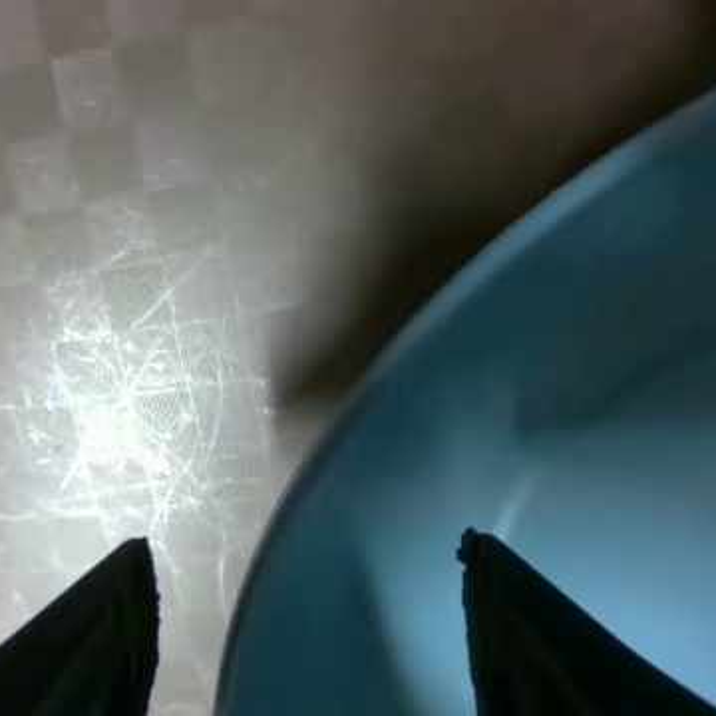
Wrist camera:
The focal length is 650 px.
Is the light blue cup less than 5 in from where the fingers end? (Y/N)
Y

